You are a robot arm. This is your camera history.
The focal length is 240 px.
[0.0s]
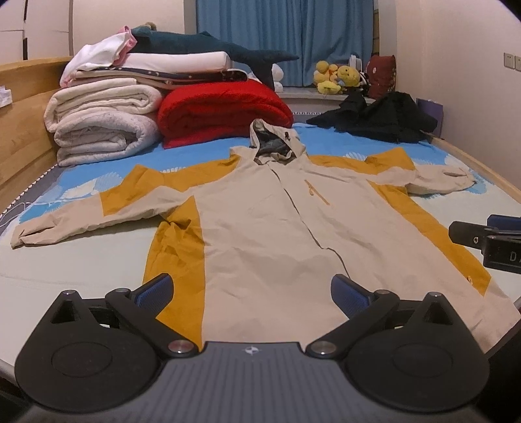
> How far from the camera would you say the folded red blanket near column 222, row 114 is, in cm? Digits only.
94.3
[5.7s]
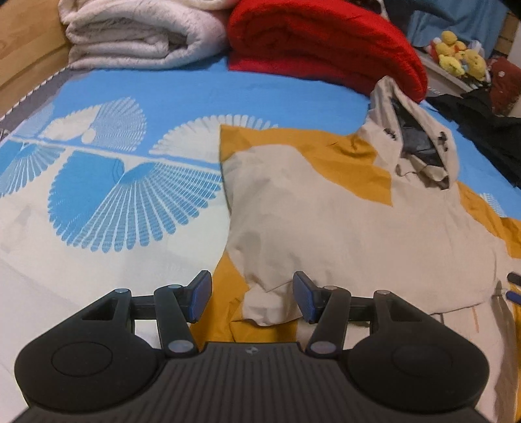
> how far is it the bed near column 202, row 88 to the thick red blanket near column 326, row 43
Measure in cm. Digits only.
33.4
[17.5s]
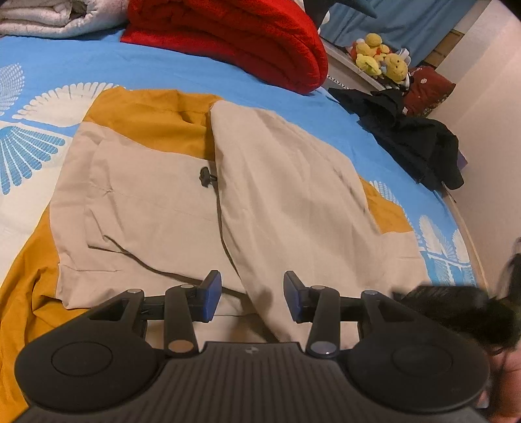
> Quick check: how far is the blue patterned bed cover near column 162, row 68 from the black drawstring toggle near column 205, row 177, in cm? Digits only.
35.5
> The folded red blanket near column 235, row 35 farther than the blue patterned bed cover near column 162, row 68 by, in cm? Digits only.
6.8
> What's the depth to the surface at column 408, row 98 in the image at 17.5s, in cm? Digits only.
108.8
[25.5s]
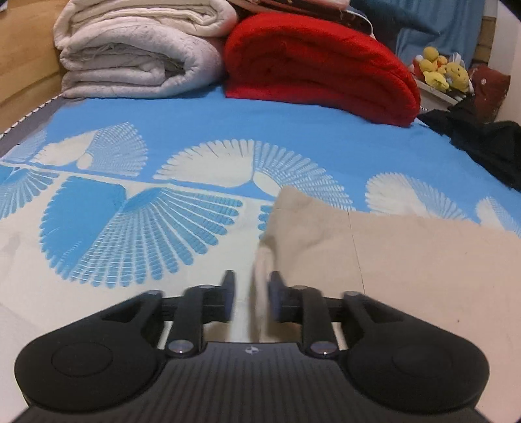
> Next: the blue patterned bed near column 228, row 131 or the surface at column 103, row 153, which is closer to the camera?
surface at column 103, row 153
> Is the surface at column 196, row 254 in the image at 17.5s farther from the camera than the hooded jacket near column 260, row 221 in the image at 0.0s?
No.
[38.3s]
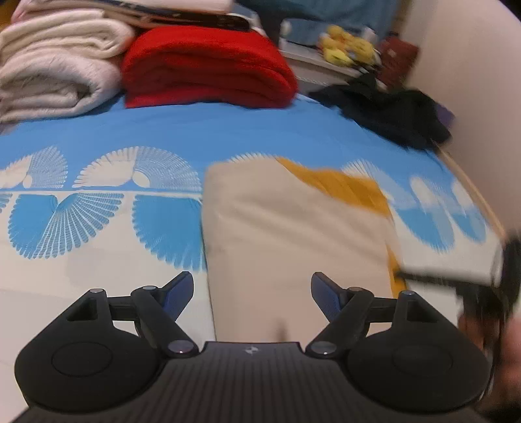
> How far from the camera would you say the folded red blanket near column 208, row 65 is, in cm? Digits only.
60.9
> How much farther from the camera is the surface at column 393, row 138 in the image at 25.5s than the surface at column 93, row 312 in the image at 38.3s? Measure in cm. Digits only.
38.4
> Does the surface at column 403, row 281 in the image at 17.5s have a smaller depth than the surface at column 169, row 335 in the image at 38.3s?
No.
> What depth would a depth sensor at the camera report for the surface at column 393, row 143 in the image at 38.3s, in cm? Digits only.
80.6
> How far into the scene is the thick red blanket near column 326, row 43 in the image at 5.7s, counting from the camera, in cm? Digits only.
47.8
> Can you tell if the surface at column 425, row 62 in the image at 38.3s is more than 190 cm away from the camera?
No.
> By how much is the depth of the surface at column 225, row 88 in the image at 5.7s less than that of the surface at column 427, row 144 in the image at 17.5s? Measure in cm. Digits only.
24.8
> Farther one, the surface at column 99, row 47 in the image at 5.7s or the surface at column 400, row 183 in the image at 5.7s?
surface at column 99, row 47 in the image at 5.7s
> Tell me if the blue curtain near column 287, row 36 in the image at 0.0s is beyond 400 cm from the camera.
No.
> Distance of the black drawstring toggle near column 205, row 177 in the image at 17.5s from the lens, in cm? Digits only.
24.2
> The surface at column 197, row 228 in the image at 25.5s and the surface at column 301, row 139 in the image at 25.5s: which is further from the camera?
surface at column 301, row 139 in the image at 25.5s
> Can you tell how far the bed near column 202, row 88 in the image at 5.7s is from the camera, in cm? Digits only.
49.4
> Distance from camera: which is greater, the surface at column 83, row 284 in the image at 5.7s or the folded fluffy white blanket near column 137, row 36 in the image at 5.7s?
folded fluffy white blanket near column 137, row 36 in the image at 5.7s
